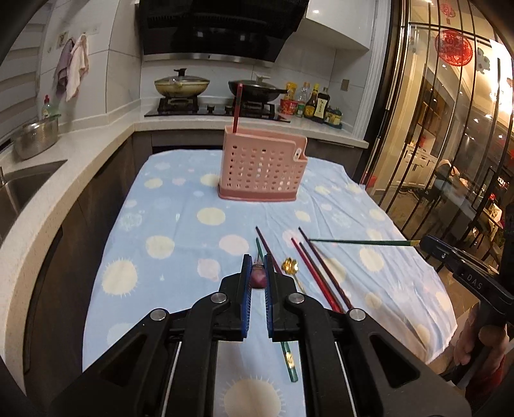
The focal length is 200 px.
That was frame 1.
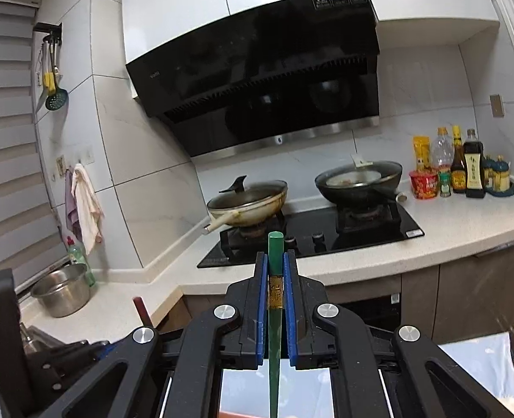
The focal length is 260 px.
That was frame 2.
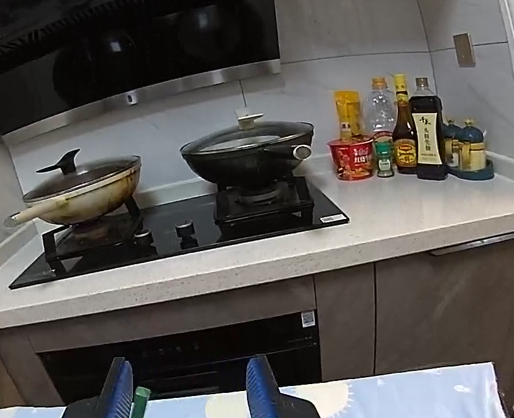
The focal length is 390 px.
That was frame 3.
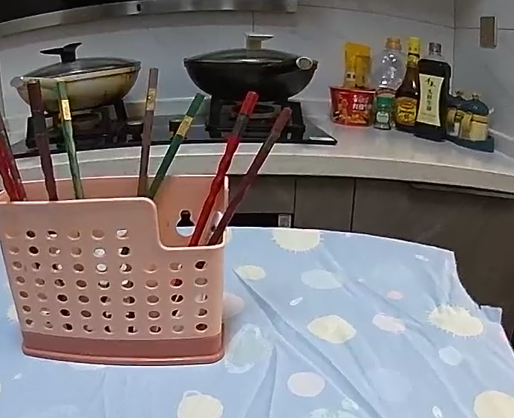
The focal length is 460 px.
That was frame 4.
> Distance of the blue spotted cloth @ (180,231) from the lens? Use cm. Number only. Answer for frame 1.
32.0
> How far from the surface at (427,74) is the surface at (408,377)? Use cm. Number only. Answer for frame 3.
109.4
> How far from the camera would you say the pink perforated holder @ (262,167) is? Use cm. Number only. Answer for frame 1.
39.2
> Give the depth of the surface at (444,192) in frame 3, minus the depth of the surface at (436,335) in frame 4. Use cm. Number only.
44.5
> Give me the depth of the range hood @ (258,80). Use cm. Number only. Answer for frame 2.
81.8
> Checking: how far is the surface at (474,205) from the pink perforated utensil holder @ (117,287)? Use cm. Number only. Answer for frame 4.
83.7
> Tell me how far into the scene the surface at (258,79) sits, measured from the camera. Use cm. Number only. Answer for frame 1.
95.2
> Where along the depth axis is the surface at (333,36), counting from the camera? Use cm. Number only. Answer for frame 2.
66.4
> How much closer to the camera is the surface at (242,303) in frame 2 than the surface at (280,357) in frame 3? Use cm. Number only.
64.9
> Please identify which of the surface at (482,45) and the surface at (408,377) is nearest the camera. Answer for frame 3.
surface at (408,377)
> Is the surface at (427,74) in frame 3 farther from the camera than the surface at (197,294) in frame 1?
yes
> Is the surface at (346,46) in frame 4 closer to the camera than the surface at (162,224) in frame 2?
no
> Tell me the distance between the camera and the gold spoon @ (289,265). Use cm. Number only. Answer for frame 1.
29.5
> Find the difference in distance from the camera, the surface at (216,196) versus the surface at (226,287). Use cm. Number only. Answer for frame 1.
33.4
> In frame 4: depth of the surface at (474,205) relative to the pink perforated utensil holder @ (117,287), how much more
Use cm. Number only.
59.6
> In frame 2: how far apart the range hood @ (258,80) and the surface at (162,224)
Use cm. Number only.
65.3
